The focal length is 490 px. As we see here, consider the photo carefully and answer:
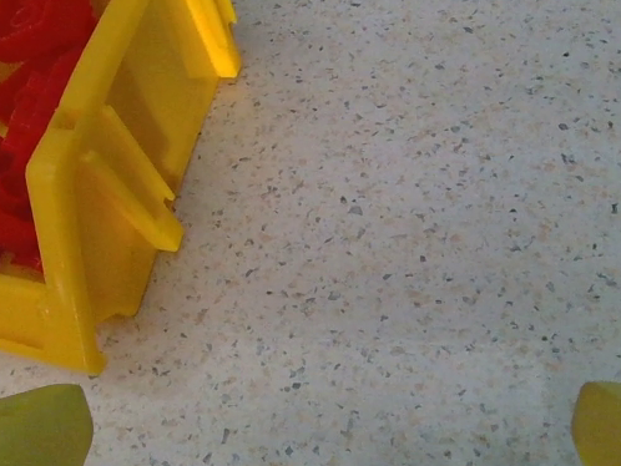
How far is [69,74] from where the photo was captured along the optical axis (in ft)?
0.576

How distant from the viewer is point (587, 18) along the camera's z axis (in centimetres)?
21.6

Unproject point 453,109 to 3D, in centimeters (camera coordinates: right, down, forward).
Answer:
(6.1, -5.3, 20.5)

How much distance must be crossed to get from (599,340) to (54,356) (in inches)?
6.73

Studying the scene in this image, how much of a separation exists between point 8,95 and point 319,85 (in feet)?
0.446

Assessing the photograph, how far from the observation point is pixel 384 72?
0.220 m

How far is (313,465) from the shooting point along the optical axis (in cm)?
15.3

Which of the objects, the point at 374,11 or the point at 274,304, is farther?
the point at 374,11

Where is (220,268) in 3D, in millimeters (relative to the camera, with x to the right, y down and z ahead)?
(-35, 14, 189)

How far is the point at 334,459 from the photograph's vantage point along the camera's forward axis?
0.503 ft

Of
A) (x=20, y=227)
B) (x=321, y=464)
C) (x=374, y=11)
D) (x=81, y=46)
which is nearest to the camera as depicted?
(x=321, y=464)

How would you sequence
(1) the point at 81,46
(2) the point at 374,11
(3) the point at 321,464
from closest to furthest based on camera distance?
(3) the point at 321,464 < (1) the point at 81,46 < (2) the point at 374,11

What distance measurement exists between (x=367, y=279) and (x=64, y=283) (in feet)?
0.322

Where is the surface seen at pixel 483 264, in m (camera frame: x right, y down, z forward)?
(0.062, 0.011, 0.173)

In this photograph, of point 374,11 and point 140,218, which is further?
point 374,11

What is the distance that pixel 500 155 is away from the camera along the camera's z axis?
0.629 ft

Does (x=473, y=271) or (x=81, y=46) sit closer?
(x=473, y=271)

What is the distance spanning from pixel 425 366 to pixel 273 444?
0.056 metres

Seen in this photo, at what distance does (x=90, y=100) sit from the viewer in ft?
0.430

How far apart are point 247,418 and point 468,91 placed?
0.519 ft

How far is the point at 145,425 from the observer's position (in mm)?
167

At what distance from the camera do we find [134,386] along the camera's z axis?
174mm

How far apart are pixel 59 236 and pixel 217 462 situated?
8.7cm
